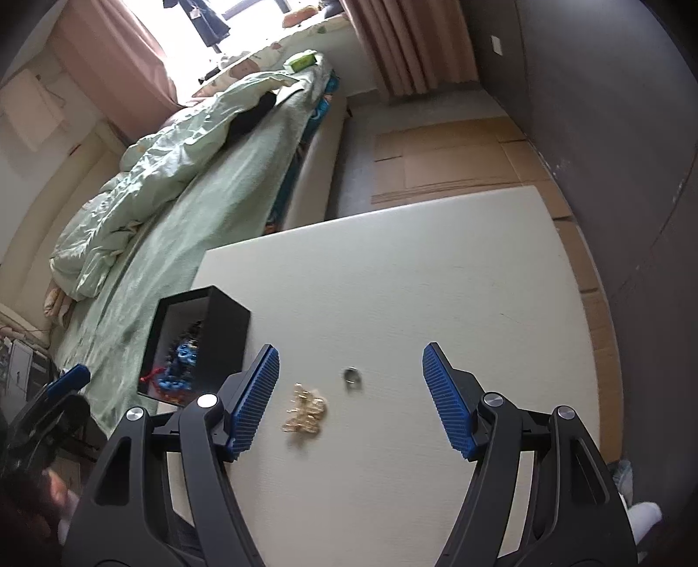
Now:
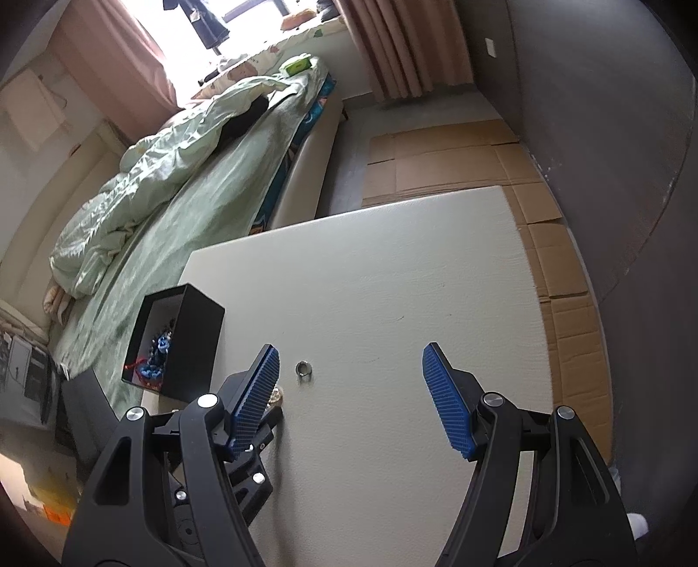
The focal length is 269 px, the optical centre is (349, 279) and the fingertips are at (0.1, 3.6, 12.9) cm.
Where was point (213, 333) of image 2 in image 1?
[239, 339]
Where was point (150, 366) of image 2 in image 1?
[169, 377]
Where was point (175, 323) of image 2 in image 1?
[200, 329]
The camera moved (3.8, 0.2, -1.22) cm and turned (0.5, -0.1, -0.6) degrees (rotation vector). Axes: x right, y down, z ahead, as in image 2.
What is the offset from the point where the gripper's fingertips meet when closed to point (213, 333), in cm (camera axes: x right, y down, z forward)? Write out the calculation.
Match in image 1: (239, 339)
Lens distortion: too large to triangulate
Depth by eye: about 26.0 cm
Right of the camera: about -14.7 cm
Down from the camera: about 5.9 cm
From the fingertips = (right, down, depth) - fingertips = (-14.7, 5.9, 26.0) - (0.1, 3.6, 12.9) = (-14.8, 2.3, 13.1) cm
Between the fingers? no
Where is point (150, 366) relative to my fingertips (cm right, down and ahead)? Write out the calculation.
Match in image 1: (169, 377)
Lens distortion: too large to triangulate
Depth by eye: about 23.4 cm
Right of the camera: about -22.8 cm
Down from the camera: about 10.0 cm
From the fingertips = (right, down, depth) - fingertips = (-22.8, 10.0, 23.4) - (0.1, 3.6, 12.9) = (-22.9, 6.4, 10.5) cm
Between the fingers? no
